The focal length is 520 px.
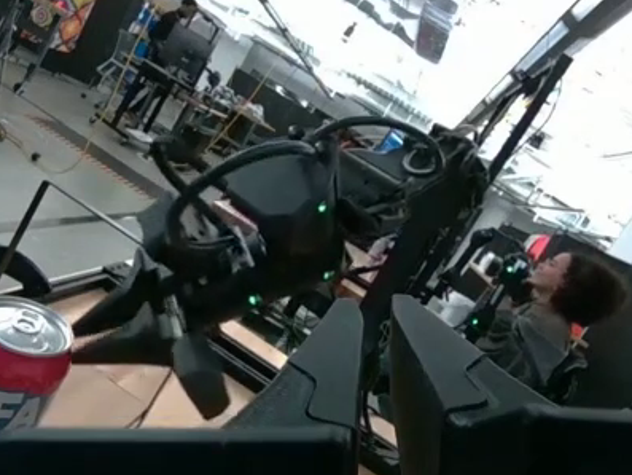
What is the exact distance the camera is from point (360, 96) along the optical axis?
5381mm

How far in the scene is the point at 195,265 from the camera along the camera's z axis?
357 millimetres

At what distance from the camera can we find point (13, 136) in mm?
4233

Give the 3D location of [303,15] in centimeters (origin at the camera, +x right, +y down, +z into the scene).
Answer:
(-13.3, -231.1, 534.0)

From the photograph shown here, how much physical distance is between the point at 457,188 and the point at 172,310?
36.9 centimetres

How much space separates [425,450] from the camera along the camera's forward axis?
0.071m

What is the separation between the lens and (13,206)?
3124mm

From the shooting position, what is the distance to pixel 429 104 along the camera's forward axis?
5254mm

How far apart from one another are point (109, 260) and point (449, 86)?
3682mm

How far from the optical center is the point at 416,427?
0.076 meters

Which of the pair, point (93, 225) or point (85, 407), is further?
point (93, 225)

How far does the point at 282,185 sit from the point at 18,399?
19.3 cm

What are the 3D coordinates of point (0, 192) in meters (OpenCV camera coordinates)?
(-1.978, -0.285, 3.212)

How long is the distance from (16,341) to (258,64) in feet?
18.413

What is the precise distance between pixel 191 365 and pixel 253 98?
5511 mm

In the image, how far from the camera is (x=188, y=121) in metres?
5.621

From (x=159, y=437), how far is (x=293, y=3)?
19.173 ft

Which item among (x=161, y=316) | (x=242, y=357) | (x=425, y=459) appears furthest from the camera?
(x=242, y=357)

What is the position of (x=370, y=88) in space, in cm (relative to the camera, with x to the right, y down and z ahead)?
(56.0, -154.4, 533.7)

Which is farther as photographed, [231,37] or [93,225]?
[231,37]

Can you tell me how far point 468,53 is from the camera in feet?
16.046

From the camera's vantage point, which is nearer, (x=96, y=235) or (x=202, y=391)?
(x=202, y=391)

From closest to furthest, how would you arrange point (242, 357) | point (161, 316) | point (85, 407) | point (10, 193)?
point (161, 316) → point (85, 407) → point (242, 357) → point (10, 193)
